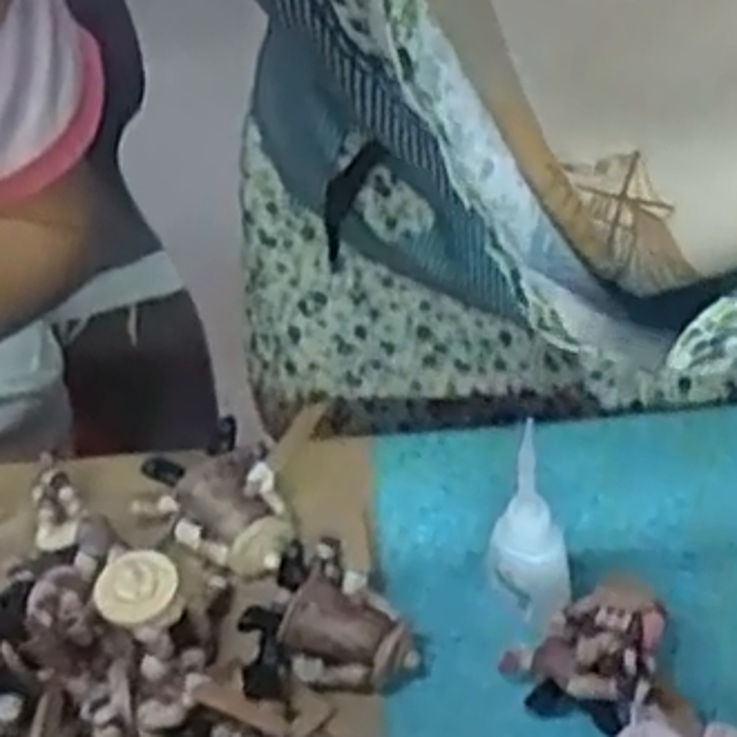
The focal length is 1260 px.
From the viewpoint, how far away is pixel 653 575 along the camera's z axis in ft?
1.562

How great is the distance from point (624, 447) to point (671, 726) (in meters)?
0.152

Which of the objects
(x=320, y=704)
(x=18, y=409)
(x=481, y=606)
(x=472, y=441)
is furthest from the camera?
(x=18, y=409)

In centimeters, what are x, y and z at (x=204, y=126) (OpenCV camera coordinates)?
(-11.2, -16.7, 93.8)

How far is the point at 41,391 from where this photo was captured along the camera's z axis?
81.5 centimetres

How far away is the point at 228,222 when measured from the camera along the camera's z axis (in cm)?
94.2

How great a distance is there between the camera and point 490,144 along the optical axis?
304 mm

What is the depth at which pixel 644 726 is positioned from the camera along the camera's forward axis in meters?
0.400

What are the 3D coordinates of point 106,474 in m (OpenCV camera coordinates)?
(-0.105, 0.043, 0.525)

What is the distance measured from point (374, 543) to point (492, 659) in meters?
0.070

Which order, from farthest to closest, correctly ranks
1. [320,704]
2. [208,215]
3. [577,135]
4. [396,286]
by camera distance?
[208,215]
[396,286]
[320,704]
[577,135]

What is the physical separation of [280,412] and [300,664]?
243 millimetres

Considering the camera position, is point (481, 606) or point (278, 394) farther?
point (278, 394)

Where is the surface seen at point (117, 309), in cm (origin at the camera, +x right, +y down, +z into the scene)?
(-17.7, -4.0, 94.5)

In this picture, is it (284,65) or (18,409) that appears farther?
(18,409)

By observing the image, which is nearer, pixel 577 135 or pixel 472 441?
pixel 577 135

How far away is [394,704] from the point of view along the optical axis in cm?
45.0

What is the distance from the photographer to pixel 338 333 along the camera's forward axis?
63.7 centimetres

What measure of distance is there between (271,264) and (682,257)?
357 millimetres

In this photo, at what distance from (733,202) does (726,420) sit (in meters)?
0.268

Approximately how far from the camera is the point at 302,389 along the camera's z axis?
659 mm

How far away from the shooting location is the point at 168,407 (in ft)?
3.085

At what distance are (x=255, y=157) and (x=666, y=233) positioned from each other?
1.153 feet
